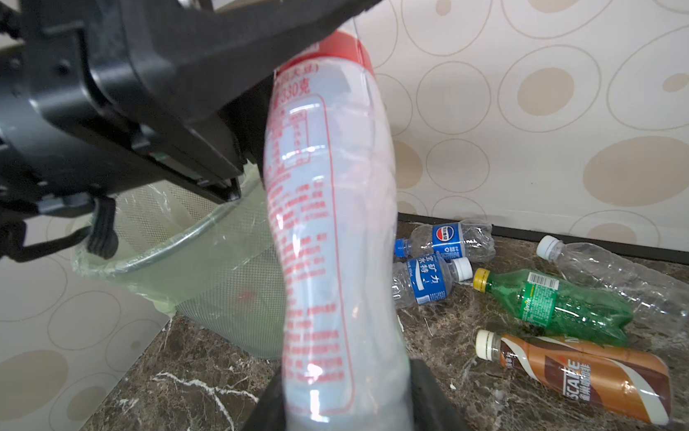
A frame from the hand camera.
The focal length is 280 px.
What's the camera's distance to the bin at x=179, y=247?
0.252 m
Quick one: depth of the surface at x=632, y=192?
0.362 m
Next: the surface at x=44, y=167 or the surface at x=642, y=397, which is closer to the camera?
the surface at x=44, y=167
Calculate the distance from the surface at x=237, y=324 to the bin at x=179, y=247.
0.152 m
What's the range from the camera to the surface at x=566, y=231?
0.440 m
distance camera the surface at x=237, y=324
0.361 m
